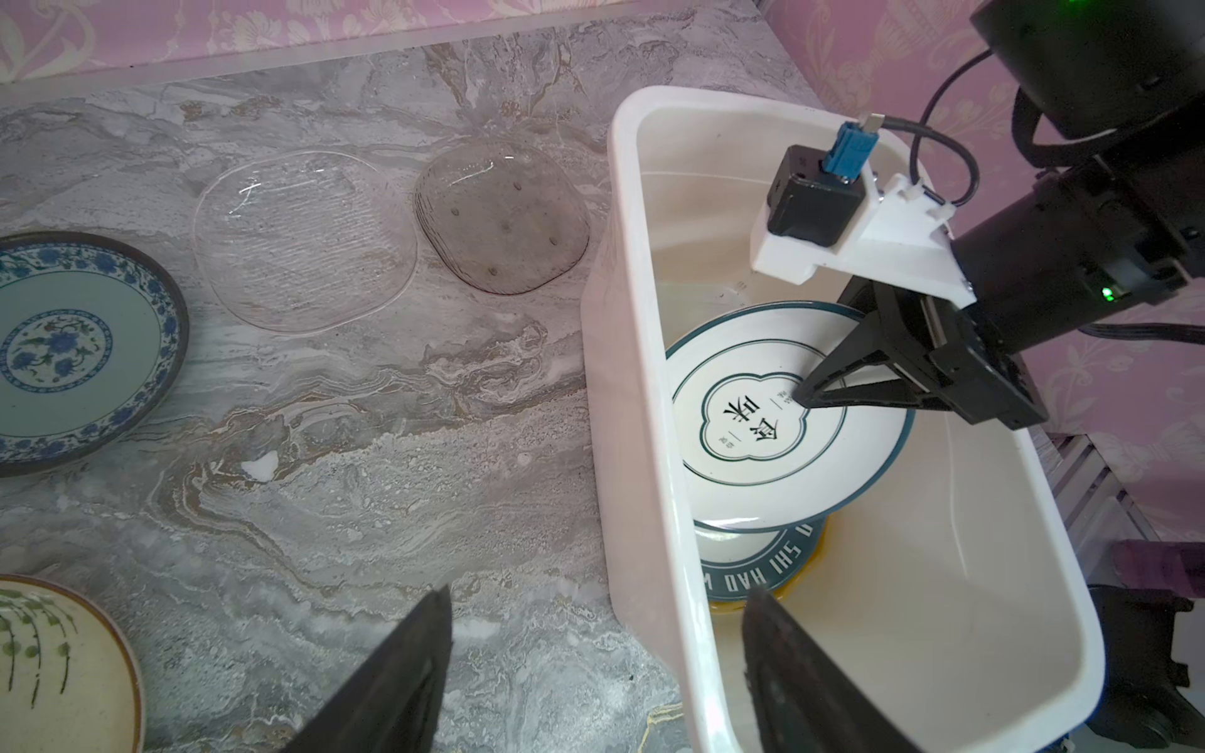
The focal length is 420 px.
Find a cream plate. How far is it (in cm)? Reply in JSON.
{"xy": [780, 461], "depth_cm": 28.9}
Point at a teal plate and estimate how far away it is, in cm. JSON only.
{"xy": [102, 393], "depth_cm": 27.5}
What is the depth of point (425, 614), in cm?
8.4
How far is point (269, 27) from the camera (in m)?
0.383
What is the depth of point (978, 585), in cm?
25.4
